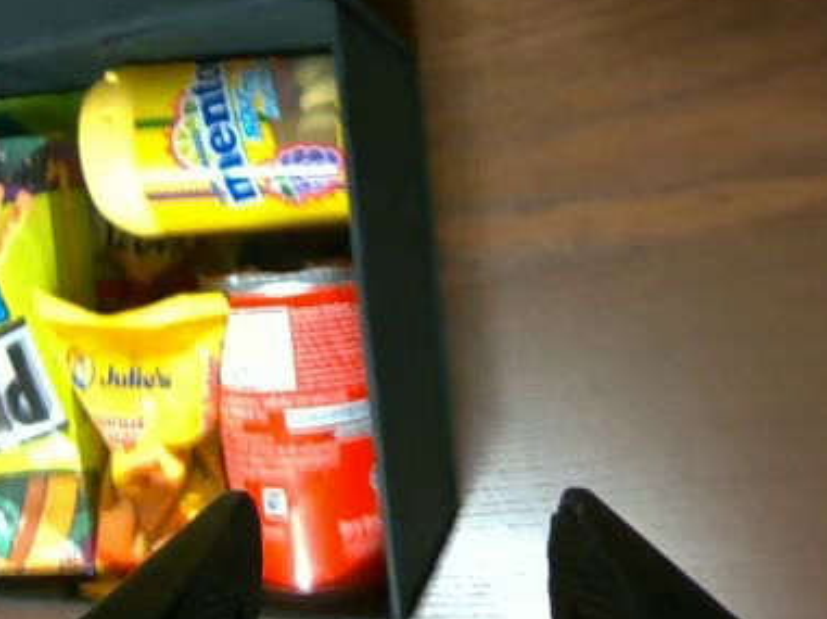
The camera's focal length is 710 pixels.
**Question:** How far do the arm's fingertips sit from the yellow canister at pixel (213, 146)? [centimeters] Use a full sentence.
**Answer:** The gap from the gripper tips to the yellow canister at pixel (213, 146) is around 15.6 cm.

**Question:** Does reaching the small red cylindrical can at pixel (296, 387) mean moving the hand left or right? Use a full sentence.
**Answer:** With respect to the fingers, the small red cylindrical can at pixel (296, 387) is located on the left.

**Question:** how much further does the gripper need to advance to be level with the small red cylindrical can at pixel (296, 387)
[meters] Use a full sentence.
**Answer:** The along-axis distance from the fingertips to the small red cylindrical can at pixel (296, 387) works out to 0.112 m.

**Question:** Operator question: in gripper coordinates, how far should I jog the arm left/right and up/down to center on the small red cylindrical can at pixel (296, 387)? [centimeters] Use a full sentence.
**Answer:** The in-plane displacement from the gripper axis to the small red cylindrical can at pixel (296, 387) amounts to 3.2 cm to the left and 4.7 cm down.

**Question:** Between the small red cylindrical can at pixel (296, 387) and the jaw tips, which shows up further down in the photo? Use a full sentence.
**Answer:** In the photo, the jaw tips appear further down.

